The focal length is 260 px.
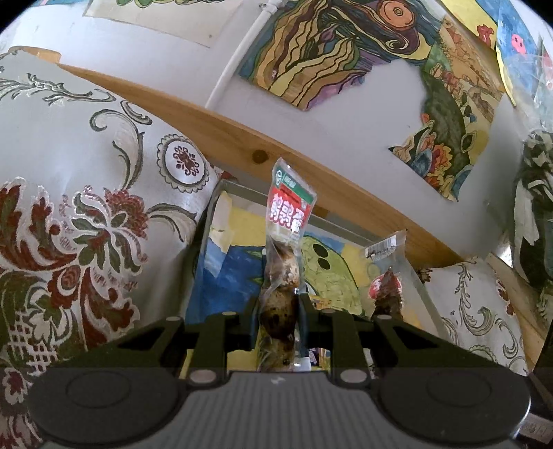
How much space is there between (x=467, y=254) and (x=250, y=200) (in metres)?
0.63

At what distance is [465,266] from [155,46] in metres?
0.66

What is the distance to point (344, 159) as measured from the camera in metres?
0.41

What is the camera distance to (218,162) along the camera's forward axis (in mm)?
314

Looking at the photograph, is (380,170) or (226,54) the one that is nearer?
(226,54)

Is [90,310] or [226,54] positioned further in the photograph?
[226,54]

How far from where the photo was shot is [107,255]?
137mm

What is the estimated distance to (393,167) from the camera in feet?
1.42

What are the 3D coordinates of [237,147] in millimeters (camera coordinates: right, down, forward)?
(-53, -119, 312)

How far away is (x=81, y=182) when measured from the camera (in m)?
0.13

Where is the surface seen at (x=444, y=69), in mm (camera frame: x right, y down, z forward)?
(331, -340, 343)

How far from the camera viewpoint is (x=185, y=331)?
89 mm

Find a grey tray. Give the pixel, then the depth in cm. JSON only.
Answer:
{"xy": [221, 187], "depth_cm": 29.8}

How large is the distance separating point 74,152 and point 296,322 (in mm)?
189

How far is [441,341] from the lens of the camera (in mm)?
71

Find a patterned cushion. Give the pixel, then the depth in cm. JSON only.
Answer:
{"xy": [86, 221], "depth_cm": 13.2}

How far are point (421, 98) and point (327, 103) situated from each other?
0.645ft

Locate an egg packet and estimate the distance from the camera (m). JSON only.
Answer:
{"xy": [281, 273], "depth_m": 0.145}

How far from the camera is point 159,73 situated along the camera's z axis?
0.961 feet

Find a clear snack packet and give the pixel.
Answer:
(387, 276)

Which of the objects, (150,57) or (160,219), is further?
(150,57)
